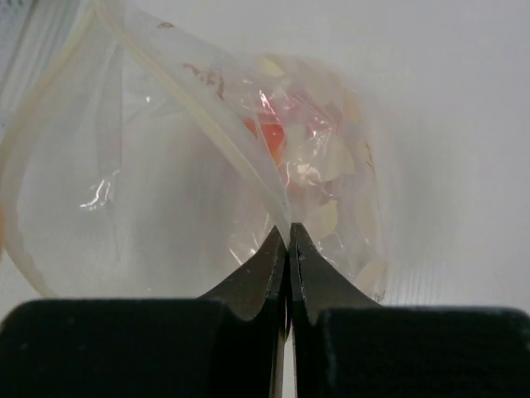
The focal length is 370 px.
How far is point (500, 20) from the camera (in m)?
0.345
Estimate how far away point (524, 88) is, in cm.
32.4
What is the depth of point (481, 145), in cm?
31.1
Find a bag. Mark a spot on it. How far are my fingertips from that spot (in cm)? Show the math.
Where the fingertips would meet: pixel (288, 230), depth ≈ 14.9 cm
Bag: pixel (158, 150), depth ≈ 32.8 cm
Ahead = object depth - fingertip depth = 32.8 - 14.9 = 17.9 cm
Right of the fingertips ≈ -12.2 cm
Down from the fingertips ≈ -4.8 cm
Distance = √(ahead² + right² + down²) = √(17.9² + (-12.2)² + (-4.8)²) = 22.2 cm
